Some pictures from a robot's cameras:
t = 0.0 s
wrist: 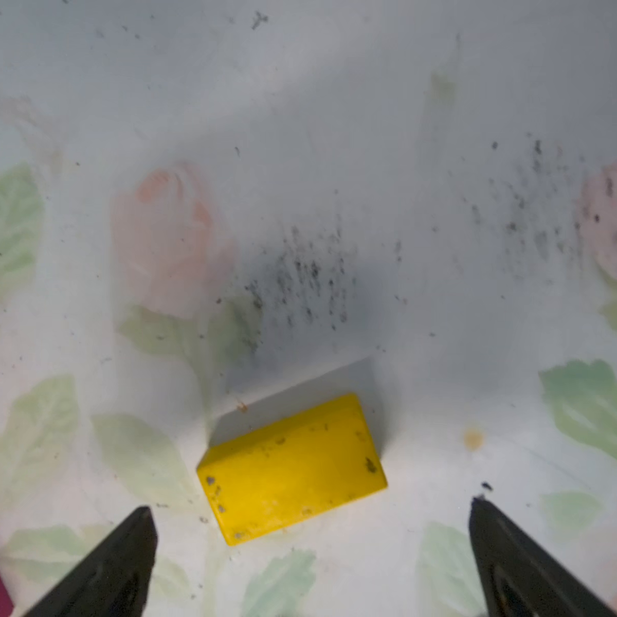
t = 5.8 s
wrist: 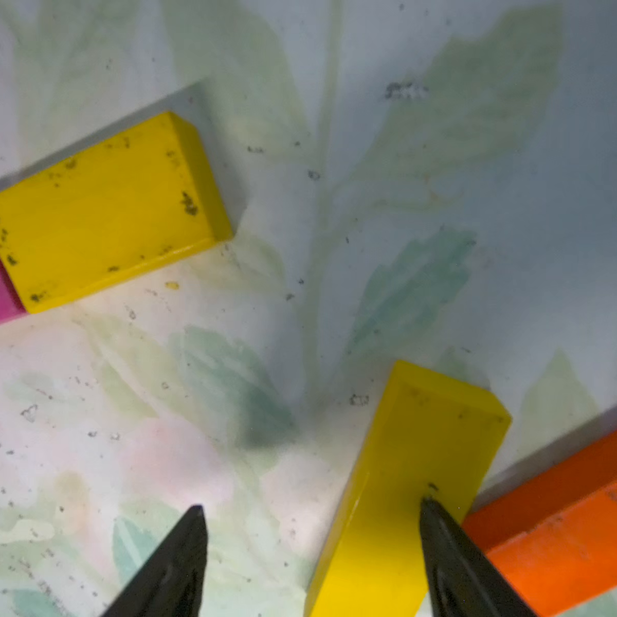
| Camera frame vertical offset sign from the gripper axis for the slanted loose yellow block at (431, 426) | up |
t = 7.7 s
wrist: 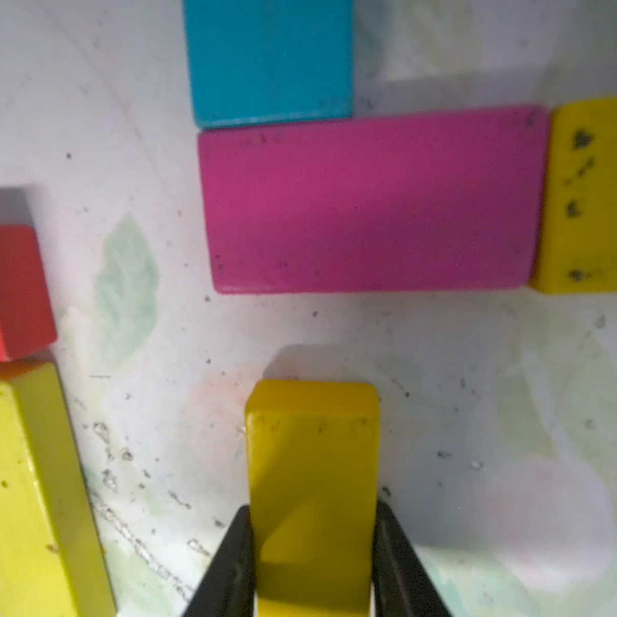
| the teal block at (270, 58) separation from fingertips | 9.9cm |
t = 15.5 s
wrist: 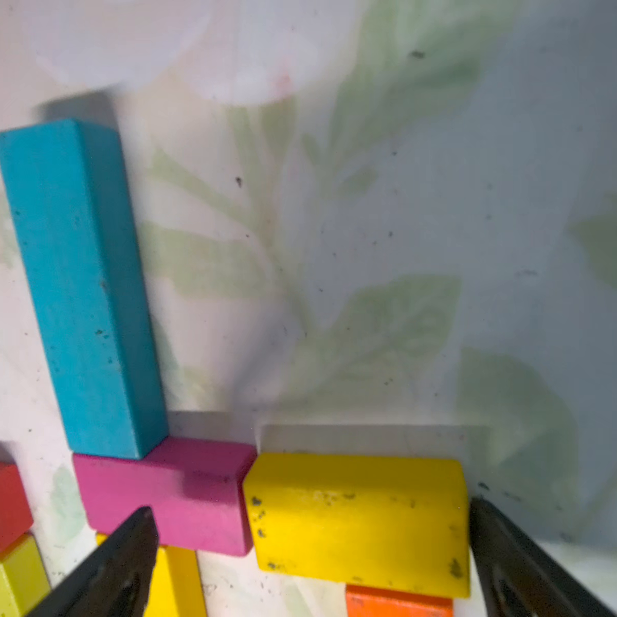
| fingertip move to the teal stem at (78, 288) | 6.4cm to the left, 5.1cm up and 2.8cm forward |
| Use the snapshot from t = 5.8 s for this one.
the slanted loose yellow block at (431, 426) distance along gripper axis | 0.7cm |
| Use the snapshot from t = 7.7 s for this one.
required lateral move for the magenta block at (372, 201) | right |
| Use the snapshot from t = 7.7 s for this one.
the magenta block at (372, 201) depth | 6.2cm |
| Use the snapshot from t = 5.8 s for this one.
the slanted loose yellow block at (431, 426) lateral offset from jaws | 3.3cm to the right |
